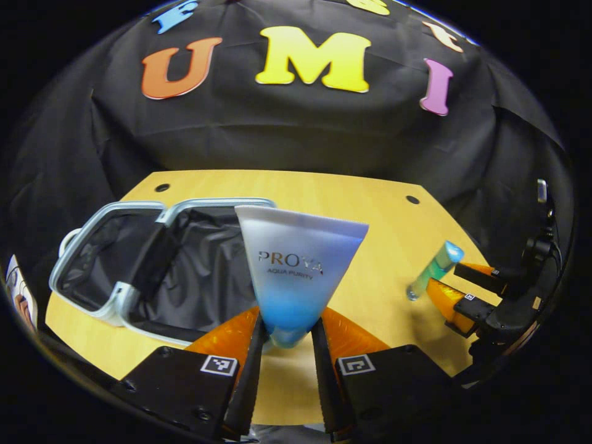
open suitcase (x, y): column 145, row 271
pixel of the small blue-green bottle: column 434, row 270
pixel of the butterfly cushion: not in this picture
the surface at column 338, row 351 camera distance (cm): 7.9
depth at the surface at column 385, row 267 (cm): 34.9
the wooden table at column 343, row 197 depth (cm): 54.7
the white-to-blue tube depth value (cm): 8.5
